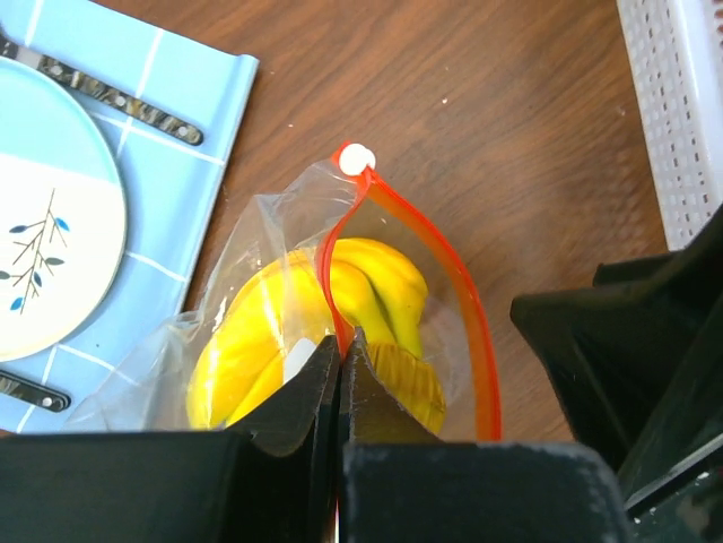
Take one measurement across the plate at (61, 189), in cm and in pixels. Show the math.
Real span ≈ 16.7 cm
Edge pixels: (63, 89), (63, 338)
Span in pixels = 338 − 89 = 249 px
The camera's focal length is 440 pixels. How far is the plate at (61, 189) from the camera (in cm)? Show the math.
Distance from the camera = focal length × real span / span in pixels = 440 × 16.7 / 249 = 29.5 cm
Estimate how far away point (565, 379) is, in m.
0.161
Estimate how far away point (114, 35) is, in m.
0.296
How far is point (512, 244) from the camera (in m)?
0.304
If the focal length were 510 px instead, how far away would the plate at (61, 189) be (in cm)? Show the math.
Distance from the camera = focal length × real span / span in pixels = 510 × 16.7 / 249 = 34.2 cm
